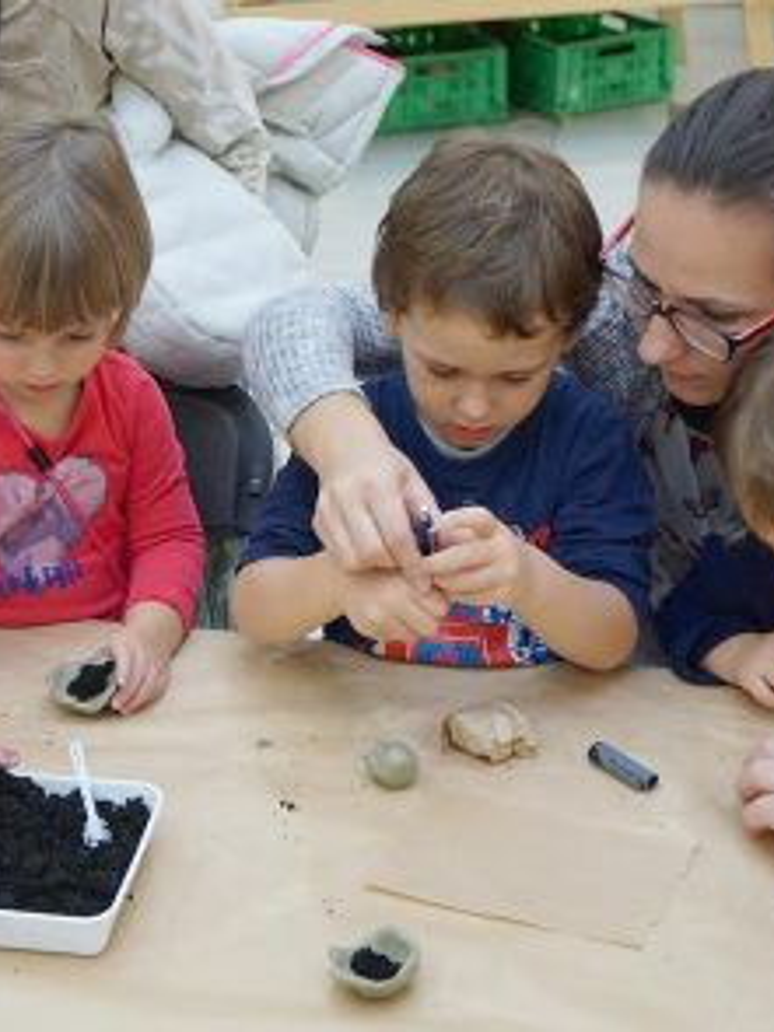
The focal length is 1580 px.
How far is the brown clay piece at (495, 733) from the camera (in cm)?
121.3
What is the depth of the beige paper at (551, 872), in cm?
109.3
